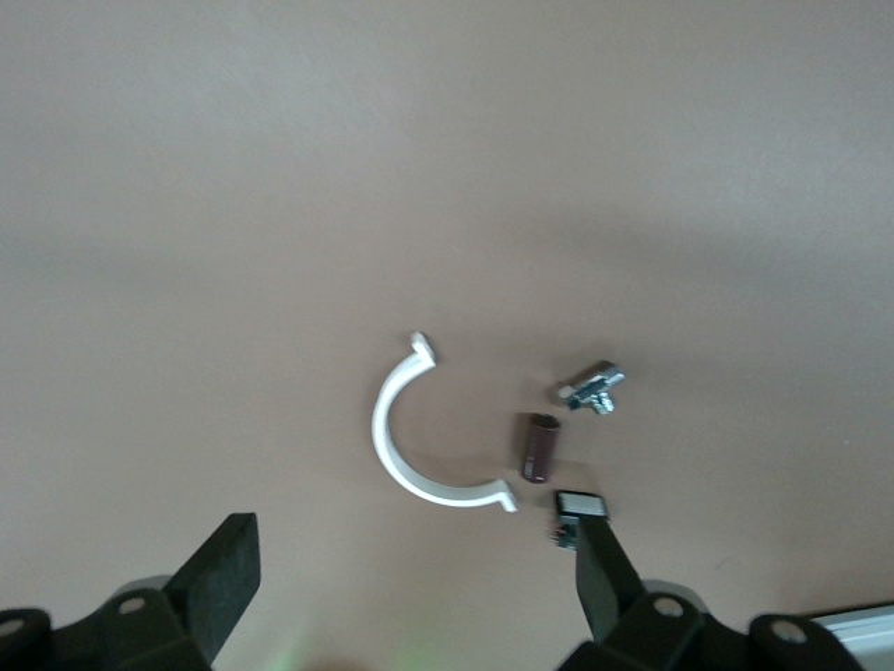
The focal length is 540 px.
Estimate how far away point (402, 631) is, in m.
0.616
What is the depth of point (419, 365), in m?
0.494
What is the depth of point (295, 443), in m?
0.541
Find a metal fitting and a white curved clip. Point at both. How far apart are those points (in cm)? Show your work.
Metal fitting: pixel (588, 390), depth: about 49.5 cm
White curved clip: pixel (421, 362), depth: about 49.3 cm
Difference across the image: about 15.5 cm
Depth difference = 49.5 - 49.3 = 0.2 cm
Total distance = sqrt(difference across the image^2 + depth difference^2) = sqrt(15.5^2 + 0.2^2) = 15.5 cm
